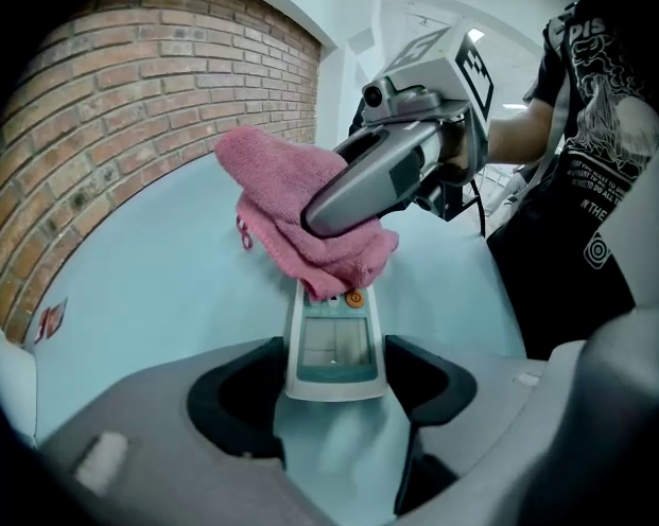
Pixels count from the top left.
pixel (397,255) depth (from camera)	0.157 m
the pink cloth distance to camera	0.080 m
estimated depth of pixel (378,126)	0.099 m
